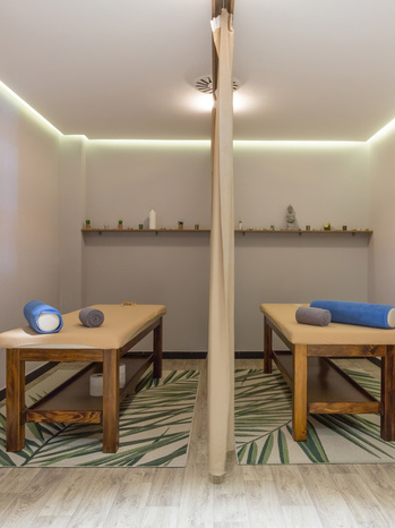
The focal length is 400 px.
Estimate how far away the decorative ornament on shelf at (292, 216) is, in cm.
438.7
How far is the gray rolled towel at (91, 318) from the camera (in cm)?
233.4
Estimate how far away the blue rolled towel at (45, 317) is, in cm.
217.8
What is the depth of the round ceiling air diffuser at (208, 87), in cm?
290.2
